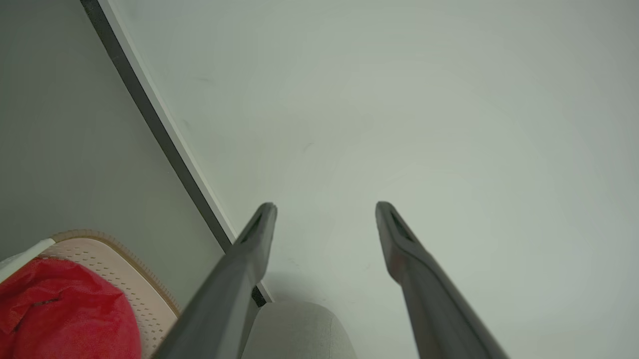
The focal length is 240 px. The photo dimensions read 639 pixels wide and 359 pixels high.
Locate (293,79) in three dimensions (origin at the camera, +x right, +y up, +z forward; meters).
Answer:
(-0.058, 0.238, 0.524)

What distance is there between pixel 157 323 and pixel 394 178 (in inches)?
22.59

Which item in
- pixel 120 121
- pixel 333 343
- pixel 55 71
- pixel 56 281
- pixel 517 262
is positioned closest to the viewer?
pixel 56 281

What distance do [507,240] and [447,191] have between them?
250 mm

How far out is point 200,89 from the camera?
552mm

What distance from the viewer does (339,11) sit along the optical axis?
45.8 cm

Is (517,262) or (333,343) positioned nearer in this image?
(333,343)

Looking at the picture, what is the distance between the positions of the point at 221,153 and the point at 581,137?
84.4 cm

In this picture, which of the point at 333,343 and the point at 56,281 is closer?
the point at 56,281

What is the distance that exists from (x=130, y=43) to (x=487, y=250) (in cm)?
104.0

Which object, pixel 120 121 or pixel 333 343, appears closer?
pixel 120 121

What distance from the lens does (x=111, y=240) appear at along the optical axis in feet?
1.050

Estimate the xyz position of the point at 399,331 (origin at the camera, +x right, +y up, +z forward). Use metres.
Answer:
(0.301, -0.537, 0.911)

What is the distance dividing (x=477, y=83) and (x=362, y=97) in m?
0.234

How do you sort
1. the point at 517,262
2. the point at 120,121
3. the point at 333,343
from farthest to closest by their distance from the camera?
the point at 517,262 → the point at 333,343 → the point at 120,121

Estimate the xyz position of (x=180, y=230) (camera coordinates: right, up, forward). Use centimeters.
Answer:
(-36.5, -10.7, 63.5)

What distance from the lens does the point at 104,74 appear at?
50.8cm

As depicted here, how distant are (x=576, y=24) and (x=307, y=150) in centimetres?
58.1

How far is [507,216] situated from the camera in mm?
634

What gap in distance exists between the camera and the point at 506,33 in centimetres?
44.6

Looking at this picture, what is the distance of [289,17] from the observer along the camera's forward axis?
1.539 ft

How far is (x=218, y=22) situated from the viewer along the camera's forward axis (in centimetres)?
48.2

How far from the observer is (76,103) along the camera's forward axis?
0.443 meters
